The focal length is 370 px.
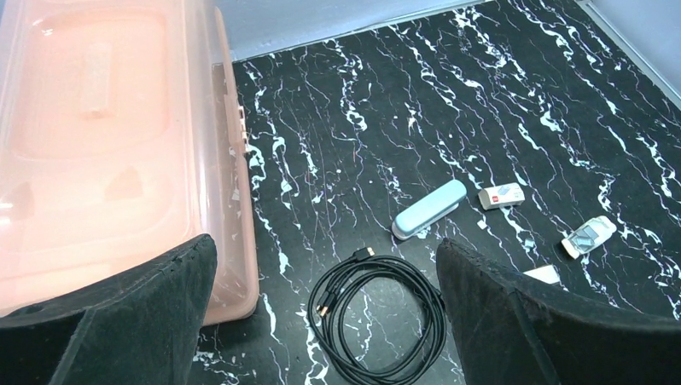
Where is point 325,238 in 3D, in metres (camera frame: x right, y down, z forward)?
(-0.020, 0.061, 0.494)

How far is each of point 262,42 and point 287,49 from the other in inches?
1.71

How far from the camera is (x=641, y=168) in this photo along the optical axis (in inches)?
22.96

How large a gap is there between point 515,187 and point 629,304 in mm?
206

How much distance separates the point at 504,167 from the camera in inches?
22.24

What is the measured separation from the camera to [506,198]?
51.7 cm

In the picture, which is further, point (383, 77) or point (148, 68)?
point (383, 77)

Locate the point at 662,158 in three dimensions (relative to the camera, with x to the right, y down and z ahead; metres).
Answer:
(0.512, -0.055, 0.594)

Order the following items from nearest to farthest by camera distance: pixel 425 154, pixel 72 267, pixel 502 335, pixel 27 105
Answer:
pixel 502 335 → pixel 72 267 → pixel 27 105 → pixel 425 154

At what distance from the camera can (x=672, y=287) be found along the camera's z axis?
0.499 metres

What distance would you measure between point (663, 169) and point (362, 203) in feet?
1.585

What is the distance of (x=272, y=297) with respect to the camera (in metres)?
0.454

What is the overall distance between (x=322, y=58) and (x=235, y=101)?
0.257 metres

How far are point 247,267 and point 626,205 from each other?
0.553 metres

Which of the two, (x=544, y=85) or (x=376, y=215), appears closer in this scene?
(x=376, y=215)

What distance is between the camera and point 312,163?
1.781ft

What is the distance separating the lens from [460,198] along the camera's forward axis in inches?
18.99

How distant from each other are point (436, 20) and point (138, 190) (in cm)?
62.7

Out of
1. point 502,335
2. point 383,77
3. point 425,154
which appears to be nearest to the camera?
point 502,335

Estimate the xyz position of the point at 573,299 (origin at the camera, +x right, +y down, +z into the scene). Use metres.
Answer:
(0.053, 0.025, 0.085)

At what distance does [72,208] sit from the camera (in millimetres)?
265

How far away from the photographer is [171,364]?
104 mm
